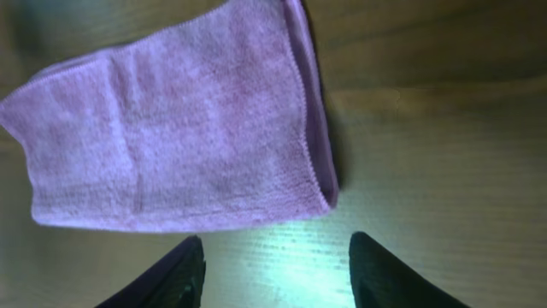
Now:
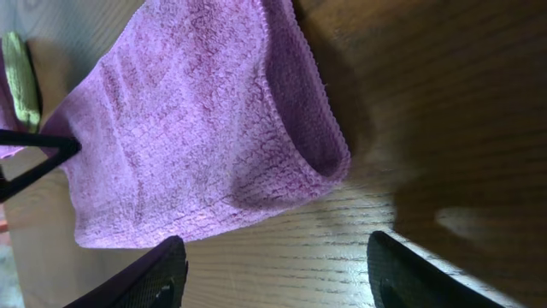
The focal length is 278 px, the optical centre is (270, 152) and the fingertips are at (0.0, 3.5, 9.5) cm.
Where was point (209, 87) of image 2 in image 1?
[238, 119]
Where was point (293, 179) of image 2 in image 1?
[313, 206]
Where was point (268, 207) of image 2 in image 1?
[287, 219]
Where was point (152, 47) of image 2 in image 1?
[185, 69]
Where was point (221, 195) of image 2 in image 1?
[250, 206]
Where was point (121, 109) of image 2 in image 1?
[129, 107]
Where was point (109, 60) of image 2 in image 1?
[121, 57]
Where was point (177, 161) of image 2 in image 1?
[189, 165]
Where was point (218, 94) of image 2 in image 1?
[245, 126]
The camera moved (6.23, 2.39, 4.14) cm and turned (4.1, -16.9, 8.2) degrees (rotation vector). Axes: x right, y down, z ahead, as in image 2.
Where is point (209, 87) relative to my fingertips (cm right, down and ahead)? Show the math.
In image 1: (238, 119)
Lens distortion: small
With the camera's turn undone = (238, 119) rotated by (-4.1, 16.9, -8.2) degrees = (317, 138)
Disparity in x = 317 - 209 = 108 px
Pixels from centre = 317 - 270 = 47 px
Depth = (focal length * move right - pixels from centre * move ahead) / disparity = (278 * 6.23 - 47 * 4.14) / 108 = (1731.94 - 194.58) / 108 = 1537.36 / 108 = 14.2 cm
Right of the camera = (x - centre x) * depth / focal length = (209 - 270) * 14.2 / 278 = -3.1 cm
Down from the camera = (y - centre y) * depth / focal length = (87 - 152) * 14.2 / 278 = -3.3 cm
From the fingertips = (right, down, depth) - fingertips = (-3.1, -3.3, 14.2) - (0.0, 3.5, 9.5) = (-3.1, -6.8, 4.7) cm
Would closing now pinch that exact spot? no
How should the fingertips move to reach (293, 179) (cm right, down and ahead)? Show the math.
In image 1: (313, 206)
Lens distortion: small
With the camera's turn undone = (313, 206) rotated by (-4.1, 16.9, -8.2) degrees = (415, 220)
Disparity in x = 415 - 293 = 122 px
Pixels from centre = 415 - 270 = 145 px
Depth = (focal length * move right - pixels from centre * move ahead) / disparity = (278 * 6.23 - 145 * 4.14) / 122 = (1731.94 - 600.3) / 122 = 1131.64 / 122 = 9.3 cm
Right of the camera = (x - centre x) * depth / focal length = (293 - 270) * 9.3 / 278 = 0.8 cm
Down from the camera = (y - centre y) * depth / focal length = (179 - 152) * 9.3 / 278 = 0.9 cm
From the fingertips = (right, down, depth) - fingertips = (0.8, 0.9, 9.3) - (0.0, 3.5, 9.5) = (0.8, -2.6, -0.2) cm
Would closing now pinch that exact spot? no
